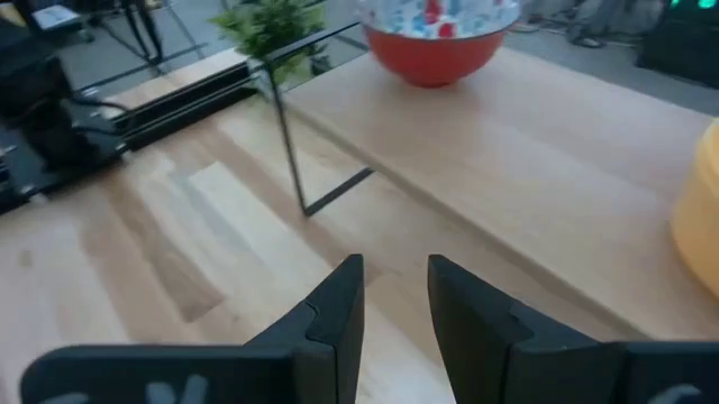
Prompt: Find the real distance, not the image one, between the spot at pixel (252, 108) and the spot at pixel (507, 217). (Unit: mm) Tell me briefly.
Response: Looks like 454 mm.

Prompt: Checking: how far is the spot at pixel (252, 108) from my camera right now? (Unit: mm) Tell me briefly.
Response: 552 mm from the camera.

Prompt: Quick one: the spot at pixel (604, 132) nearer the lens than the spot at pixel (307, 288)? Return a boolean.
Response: true

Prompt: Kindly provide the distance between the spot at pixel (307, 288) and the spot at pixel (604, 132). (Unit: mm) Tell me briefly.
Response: 269 mm

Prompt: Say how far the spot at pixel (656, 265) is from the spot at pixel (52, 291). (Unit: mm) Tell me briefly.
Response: Just about 483 mm.

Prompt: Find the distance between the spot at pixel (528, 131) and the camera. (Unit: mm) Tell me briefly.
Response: Roughly 251 mm from the viewpoint.

